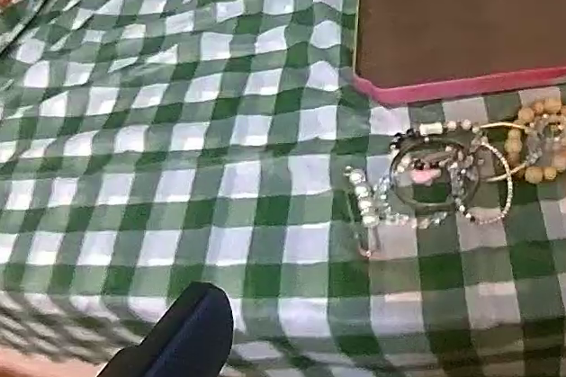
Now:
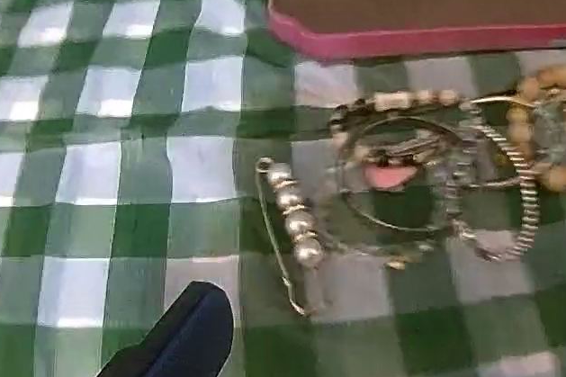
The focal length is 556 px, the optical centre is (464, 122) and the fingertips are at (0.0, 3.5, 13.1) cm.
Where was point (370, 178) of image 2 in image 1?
[411, 176]
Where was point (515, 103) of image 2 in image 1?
[512, 126]
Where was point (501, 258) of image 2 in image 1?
[486, 223]
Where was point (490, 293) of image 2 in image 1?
[479, 245]
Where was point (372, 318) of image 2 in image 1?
[405, 257]
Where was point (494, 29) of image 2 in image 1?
[505, 75]
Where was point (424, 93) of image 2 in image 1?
[451, 123]
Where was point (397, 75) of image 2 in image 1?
[437, 111]
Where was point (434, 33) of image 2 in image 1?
[462, 82]
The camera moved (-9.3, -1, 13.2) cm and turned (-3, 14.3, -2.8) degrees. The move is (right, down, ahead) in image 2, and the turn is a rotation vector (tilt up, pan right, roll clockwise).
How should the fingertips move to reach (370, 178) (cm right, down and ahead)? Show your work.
Same point in image 1: (411, 176)
Lens distortion: small
Without the rotation = (411, 176) rotated by (3, -14.3, 2.8) degrees = (263, 143)
Shift in x = 263 - 370 = -107 px
Pixels from centre = 263 - 464 = -201 px
Depth = (focal length * move right - pixels from centre * move ahead) / shift = (556 * (-9.3) - (-201) * 13.2) / (-107) = (-5170.8 - (-2653.2)) / (-107) = -2517.6 / (-107) = 23.5 cm
Right of the camera = (x - centre x) * depth / focal length = (370 - 464) * 23.5 / 556 = -4.0 cm
Down from the camera = (y - centre y) * depth / focal length = (178 - 122) * 23.5 / 556 = 2.4 cm
From the fingertips = (right, down, depth) - fingertips = (-4.0, 2.4, 23.5) - (0.0, 3.5, 13.1) = (-4.0, -1.1, 10.4) cm
Between the fingers? no
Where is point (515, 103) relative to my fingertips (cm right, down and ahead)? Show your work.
Same point in image 1: (512, 126)
Lens distortion: small
Without the rotation = (512, 126) rotated by (3, -14.3, 2.8) degrees = (373, 96)
Shift in x = 373 - 515 = -142 px
Pixels from centre = 373 - 464 = -91 px
Depth = (focal length * move right - pixels from centre * move ahead) / shift = (556 * (-9.3) - (-91) * 13.2) / (-142) = (-5170.8 - (-1201.2)) / (-142) = -3969.6 / (-142) = 28.0 cm
Right of the camera = (x - centre x) * depth / focal length = (515 - 464) * 28.0 / 556 = 2.6 cm
Down from the camera = (y - centre y) * depth / focal length = (103 - 122) * 28.0 / 556 = -1.0 cm
From the fingertips = (right, down, depth) - fingertips = (2.6, -1.0, 28.0) - (0.0, 3.5, 13.1) = (2.6, -4.5, 14.9) cm
Between the fingers? no
